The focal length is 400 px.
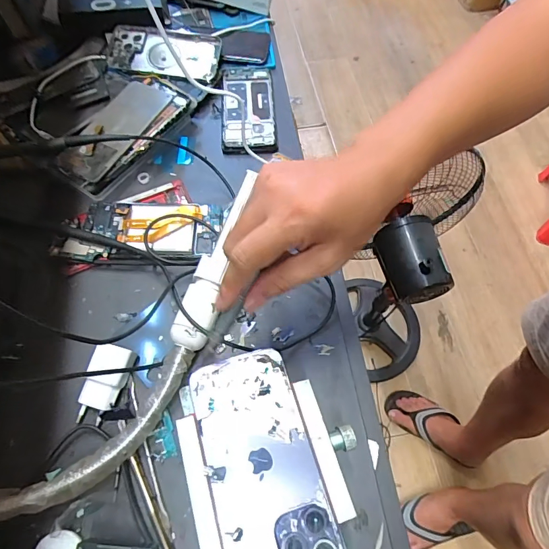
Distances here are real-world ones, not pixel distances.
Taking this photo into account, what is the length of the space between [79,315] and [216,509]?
0.244 metres

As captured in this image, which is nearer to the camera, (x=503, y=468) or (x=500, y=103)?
(x=500, y=103)

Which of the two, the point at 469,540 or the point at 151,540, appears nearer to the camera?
the point at 151,540

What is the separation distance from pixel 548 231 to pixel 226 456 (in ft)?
4.602

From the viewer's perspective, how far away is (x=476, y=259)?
133.4 centimetres

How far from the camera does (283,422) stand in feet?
0.983

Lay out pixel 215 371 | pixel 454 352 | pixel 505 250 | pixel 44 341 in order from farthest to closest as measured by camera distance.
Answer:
pixel 505 250, pixel 454 352, pixel 44 341, pixel 215 371

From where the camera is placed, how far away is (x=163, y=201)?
1.554ft

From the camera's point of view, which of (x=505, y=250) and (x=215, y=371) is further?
(x=505, y=250)

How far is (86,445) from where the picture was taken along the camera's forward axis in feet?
1.143

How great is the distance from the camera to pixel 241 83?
1.863ft

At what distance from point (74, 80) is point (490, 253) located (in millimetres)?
1315

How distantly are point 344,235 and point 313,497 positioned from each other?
18.6 centimetres

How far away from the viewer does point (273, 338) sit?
0.403 m

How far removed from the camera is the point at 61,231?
432 millimetres

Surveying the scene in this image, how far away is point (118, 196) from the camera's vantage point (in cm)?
47.2

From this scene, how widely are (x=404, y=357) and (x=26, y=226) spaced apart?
1.012 metres

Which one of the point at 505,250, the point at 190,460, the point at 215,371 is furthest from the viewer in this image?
the point at 505,250

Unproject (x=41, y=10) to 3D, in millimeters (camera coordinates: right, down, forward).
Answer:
(-345, -392, 587)

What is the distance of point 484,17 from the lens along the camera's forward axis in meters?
1.917

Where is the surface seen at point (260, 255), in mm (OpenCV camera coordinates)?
(-9, -13, 257)

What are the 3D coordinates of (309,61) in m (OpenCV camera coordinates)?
(0.156, -0.963, 1.783)

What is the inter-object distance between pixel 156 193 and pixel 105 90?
0.554 ft
